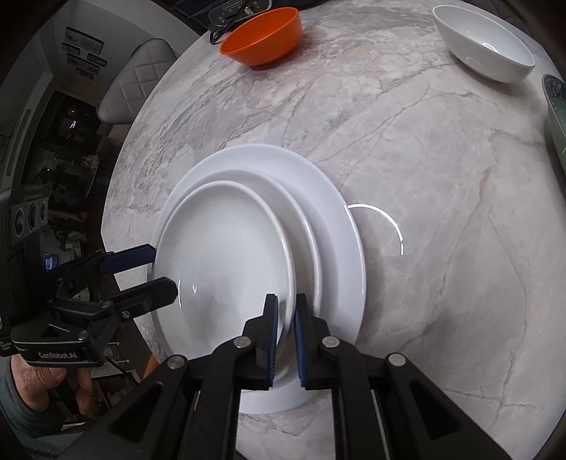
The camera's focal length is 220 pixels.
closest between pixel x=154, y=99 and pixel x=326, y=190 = pixel x=326, y=190
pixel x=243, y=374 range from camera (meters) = 0.065
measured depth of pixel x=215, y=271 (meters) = 0.172
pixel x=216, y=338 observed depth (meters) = 0.164
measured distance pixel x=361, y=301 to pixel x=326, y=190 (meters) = 0.068
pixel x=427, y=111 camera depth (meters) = 0.119
